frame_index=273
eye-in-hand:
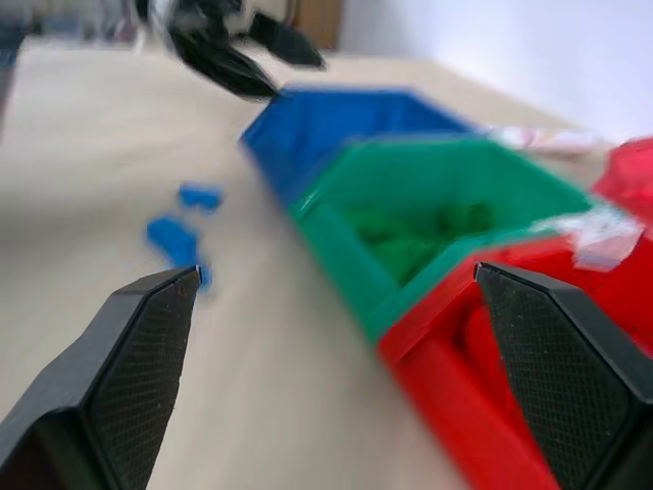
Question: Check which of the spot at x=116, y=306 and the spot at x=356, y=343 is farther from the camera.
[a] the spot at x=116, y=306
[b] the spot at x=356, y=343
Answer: b

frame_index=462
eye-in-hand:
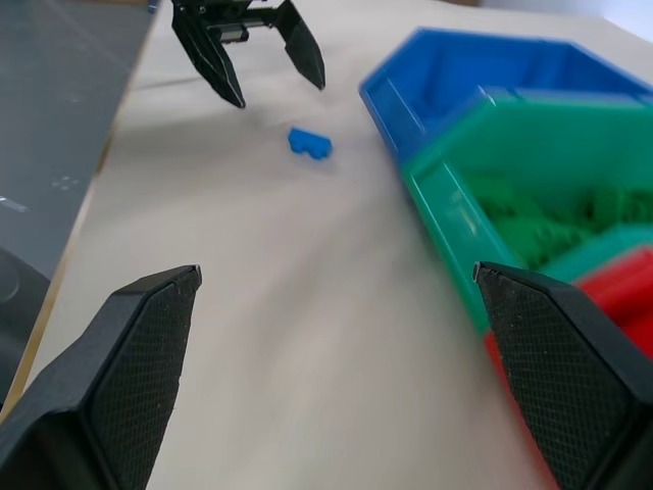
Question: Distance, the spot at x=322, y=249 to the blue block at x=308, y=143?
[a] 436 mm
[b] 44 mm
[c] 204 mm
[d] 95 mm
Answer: d

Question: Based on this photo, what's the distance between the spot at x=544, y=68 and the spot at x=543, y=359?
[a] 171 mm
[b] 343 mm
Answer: b

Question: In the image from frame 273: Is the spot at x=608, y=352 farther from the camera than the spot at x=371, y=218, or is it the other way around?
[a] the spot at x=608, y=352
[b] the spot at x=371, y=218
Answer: b

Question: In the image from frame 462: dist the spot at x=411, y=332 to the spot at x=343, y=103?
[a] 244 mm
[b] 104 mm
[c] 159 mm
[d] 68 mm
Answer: a

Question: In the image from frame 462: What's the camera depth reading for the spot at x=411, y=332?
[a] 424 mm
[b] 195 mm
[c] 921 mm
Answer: b

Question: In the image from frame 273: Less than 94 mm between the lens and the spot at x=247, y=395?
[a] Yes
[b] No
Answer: b

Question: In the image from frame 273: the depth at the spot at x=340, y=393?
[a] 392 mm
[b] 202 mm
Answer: b

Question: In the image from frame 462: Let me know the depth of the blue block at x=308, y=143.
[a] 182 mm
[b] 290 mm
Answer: b

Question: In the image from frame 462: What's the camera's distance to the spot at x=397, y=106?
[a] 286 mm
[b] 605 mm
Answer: a

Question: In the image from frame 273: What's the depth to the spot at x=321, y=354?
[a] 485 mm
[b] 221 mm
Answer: b

